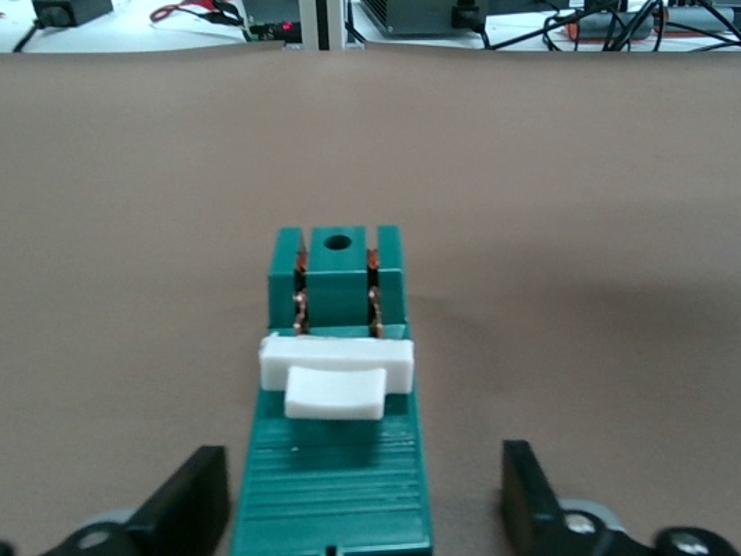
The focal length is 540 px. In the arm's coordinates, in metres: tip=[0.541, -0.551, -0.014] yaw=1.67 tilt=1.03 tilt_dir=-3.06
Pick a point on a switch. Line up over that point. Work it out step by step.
Switch: at (334, 472)
Where the gripper would land: (366, 460)
Error right in the image ≈ -0.006 m
Error up in the image ≈ -0.028 m
Image right, in the arm's axes = (cos(yaw), sin(yaw)) = (cos(1.67), sin(1.67)) = (-0.099, 0.995)
Image up, in the arm's axes = (-sin(yaw), cos(yaw)) = (-0.995, -0.099)
Move = error right × image right + error up × image up = -0.006 × (-0.099, 0.995) + (-0.028) × (-0.995, -0.099) = (0.028, -0.003) m
New position = tip + move = (0.541, -0.551) + (0.028, -0.003) = (0.569, -0.554) m
Distance to move = √(0.028² + (-0.003)²) = 0.028 m
Lined up before the move (within 0.02 m)? 0.028 ≥ 0.02, so no
